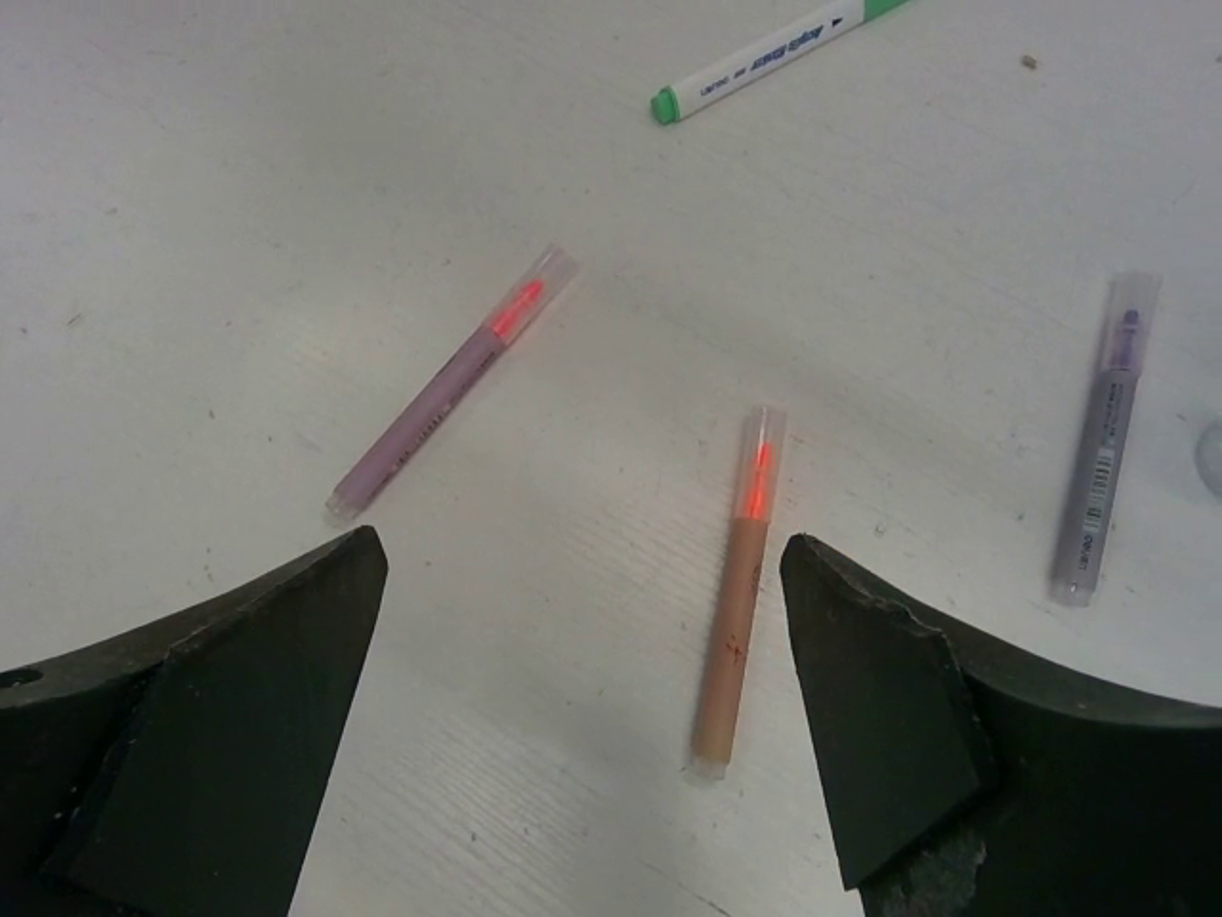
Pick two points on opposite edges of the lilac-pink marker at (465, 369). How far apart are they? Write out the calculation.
True size ≈ 12.1 cm
Endpoints: (334, 516), (566, 257)
Size in pixels = √((566 − 334)² + (516 − 257)²) = 348 px
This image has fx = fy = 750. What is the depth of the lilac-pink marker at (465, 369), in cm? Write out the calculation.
Depth = focal length × true size ÷ size in pixels = 750 × 12.1 ÷ 348 = 26.1 cm
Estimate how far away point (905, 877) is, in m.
0.09
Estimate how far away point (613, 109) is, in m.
0.29
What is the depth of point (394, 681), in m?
0.24
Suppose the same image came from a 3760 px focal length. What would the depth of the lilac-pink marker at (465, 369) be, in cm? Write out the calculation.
Depth = focal length × true size ÷ size in pixels = 3760 × 12.1 ÷ 348 = 130.7 cm
